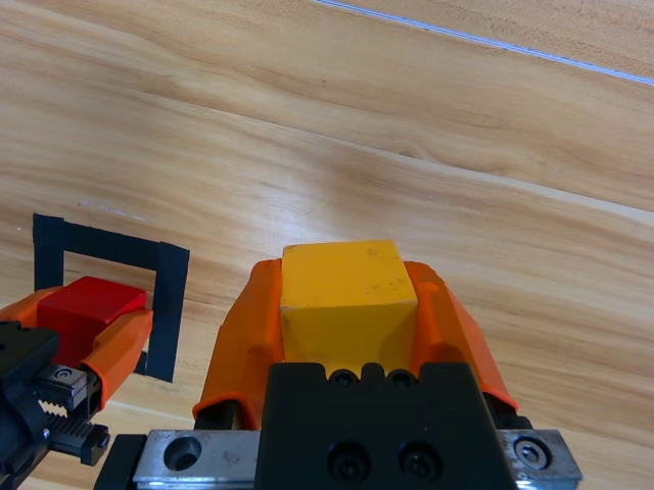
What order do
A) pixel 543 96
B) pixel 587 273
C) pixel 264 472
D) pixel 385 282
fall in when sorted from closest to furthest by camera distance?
pixel 264 472
pixel 385 282
pixel 543 96
pixel 587 273

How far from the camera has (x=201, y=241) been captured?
0.827 feet

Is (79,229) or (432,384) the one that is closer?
(432,384)

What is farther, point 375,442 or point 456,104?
point 456,104

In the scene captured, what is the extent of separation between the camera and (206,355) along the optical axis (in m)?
0.277

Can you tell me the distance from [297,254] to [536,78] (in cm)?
17.5

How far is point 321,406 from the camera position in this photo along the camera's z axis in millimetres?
72

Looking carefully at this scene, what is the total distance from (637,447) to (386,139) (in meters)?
0.281

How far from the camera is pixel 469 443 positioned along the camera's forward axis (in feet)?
0.215

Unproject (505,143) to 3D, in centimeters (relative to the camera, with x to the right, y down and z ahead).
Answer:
(10.1, -6.2, 22.5)

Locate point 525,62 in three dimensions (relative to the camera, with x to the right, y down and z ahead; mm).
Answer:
(107, -102, 212)

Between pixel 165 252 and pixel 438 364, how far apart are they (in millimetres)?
216

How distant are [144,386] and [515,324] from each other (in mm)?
261

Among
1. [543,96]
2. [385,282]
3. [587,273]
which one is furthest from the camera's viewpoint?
[587,273]

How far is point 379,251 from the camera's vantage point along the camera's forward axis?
132 millimetres

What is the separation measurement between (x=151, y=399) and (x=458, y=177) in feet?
0.856

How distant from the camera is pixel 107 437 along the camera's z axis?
0.589ft

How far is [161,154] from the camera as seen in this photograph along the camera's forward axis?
0.237m

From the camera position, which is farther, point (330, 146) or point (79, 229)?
point (79, 229)

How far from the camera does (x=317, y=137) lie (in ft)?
0.753

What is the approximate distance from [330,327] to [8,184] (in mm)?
248

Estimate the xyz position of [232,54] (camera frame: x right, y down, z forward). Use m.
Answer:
(-0.052, -0.109, 0.219)

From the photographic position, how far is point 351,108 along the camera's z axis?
224 mm
